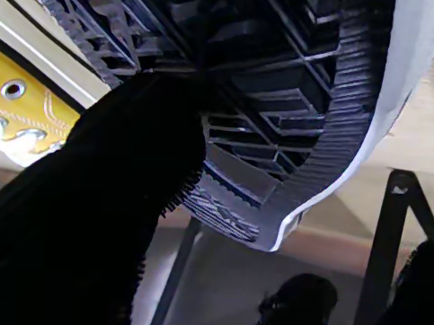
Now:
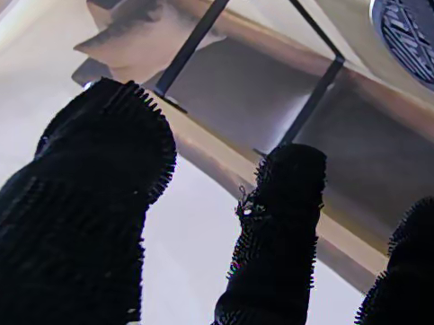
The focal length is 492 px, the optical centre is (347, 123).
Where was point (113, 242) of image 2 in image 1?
on the gripper
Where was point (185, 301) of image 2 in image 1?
out of view
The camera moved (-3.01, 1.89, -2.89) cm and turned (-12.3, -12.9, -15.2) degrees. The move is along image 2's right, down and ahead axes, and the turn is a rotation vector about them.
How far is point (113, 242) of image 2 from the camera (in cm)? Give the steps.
Same point in image 1: it moves with the camera, so can't triangulate
Depth ≈ 6.6 cm
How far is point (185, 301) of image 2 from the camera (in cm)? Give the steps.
Same point in image 1: out of view, so can't triangulate
Depth ≈ 58.8 cm
